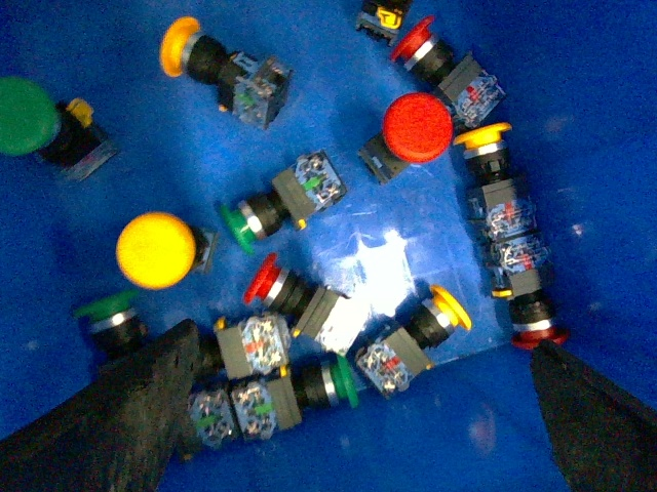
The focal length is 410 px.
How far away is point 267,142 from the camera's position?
281 mm

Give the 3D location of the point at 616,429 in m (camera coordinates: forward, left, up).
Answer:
(0.075, -0.053, -0.033)

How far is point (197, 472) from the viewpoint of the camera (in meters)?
0.240

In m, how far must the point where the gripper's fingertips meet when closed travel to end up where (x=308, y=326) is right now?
0.158

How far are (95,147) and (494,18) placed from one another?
10.22 inches

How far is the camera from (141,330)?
26.0 centimetres

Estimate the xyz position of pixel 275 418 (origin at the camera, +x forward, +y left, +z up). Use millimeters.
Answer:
(253, 32, -103)

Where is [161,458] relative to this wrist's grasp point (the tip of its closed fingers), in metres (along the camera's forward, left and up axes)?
(-0.017, 0.043, -0.021)

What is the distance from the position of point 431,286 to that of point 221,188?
0.512 ft

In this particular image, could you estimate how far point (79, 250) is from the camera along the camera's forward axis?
10.42 inches

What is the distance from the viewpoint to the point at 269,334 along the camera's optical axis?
0.254 m

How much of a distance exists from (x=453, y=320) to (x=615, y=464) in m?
0.189

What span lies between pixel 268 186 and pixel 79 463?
0.232m

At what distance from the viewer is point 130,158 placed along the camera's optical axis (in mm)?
274

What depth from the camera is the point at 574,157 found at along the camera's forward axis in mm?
224

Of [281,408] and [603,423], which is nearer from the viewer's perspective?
[603,423]

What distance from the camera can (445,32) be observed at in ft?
0.940

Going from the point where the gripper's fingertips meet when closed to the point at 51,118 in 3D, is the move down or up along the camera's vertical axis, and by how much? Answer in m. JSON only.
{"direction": "up", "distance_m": 0.090}

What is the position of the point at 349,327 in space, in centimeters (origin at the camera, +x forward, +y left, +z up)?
(25.9, -1.4, -4.7)

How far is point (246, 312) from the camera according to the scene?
0.276 metres

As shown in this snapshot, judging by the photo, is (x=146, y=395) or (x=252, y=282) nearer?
(x=146, y=395)

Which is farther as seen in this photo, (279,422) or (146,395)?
(279,422)

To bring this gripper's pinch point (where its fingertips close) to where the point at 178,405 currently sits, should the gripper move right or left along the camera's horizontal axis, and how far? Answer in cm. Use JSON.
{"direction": "left", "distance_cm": 4.2}

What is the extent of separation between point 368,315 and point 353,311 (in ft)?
0.098

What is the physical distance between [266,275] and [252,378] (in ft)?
0.223
